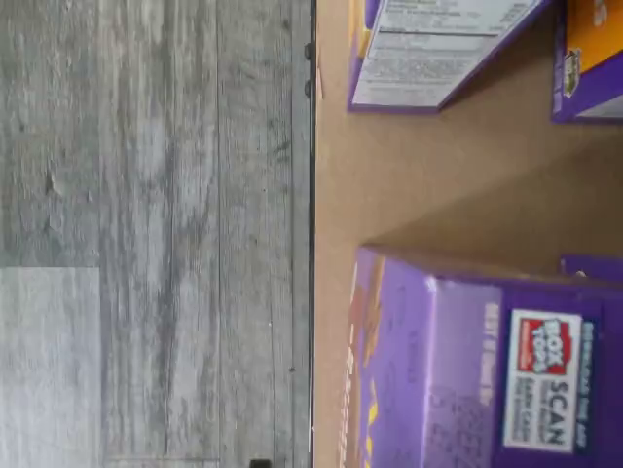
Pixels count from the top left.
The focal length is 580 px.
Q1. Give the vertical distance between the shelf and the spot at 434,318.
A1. 199 mm

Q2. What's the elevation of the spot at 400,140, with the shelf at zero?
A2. 0 mm

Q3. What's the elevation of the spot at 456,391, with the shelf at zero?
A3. 201 mm

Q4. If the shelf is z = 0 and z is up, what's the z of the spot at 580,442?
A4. 202 mm

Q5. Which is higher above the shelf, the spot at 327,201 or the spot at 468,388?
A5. the spot at 468,388

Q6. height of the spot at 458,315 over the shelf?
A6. 200 mm

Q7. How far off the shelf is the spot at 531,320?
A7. 201 mm

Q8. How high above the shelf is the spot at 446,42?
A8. 117 mm

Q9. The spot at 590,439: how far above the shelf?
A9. 202 mm

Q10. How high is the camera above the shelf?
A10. 307 mm

